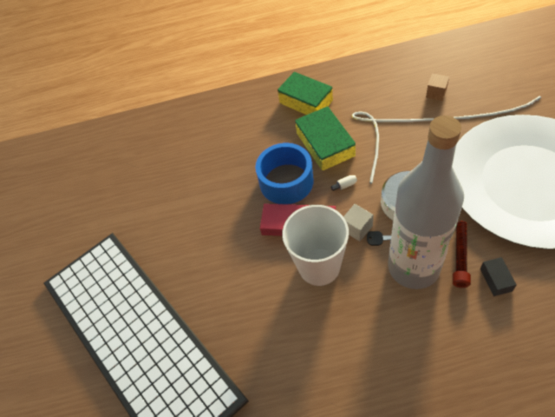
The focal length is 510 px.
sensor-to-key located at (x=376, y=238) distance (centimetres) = 78
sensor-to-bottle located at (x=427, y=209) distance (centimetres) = 57
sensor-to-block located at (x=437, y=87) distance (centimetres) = 90
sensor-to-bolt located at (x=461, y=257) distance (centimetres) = 73
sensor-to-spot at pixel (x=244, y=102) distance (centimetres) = 98
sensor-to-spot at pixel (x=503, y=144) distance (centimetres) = 84
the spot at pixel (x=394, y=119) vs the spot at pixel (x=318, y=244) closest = spot at pixel (x=318, y=244)
